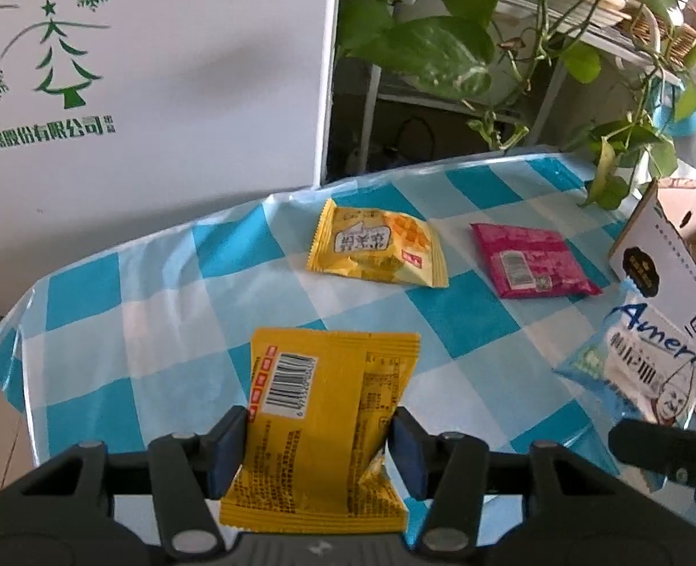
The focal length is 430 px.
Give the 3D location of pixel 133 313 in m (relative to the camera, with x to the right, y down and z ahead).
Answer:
(-0.128, 0.017, 0.233)

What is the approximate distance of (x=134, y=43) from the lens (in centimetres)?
21.9

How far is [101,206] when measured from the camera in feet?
1.08

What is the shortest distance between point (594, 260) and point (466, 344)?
0.530 ft

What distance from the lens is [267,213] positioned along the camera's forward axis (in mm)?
302

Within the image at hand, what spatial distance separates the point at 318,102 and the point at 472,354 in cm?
18.7

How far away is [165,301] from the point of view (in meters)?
0.24

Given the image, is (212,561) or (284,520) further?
(284,520)

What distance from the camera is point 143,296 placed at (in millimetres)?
242

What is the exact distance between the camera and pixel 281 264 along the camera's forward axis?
0.887ft

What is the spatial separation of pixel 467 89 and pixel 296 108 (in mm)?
120

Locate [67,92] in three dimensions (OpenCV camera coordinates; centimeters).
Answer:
(-19.9, -14.4, 23.8)

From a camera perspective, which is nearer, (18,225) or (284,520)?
(284,520)

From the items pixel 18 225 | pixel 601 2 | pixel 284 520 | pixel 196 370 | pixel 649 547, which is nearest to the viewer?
pixel 649 547

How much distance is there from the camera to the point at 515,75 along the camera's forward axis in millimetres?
270

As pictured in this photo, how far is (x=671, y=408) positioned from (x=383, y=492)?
12.1cm

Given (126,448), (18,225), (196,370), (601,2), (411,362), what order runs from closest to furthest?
(411,362), (126,448), (196,370), (601,2), (18,225)

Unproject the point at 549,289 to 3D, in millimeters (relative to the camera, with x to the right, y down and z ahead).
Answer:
(137, 3, 267)

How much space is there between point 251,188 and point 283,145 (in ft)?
0.16

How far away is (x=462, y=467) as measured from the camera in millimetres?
84

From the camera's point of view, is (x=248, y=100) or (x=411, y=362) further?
(x=248, y=100)

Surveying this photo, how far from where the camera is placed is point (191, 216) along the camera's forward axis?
0.34 metres

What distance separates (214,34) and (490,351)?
0.835ft
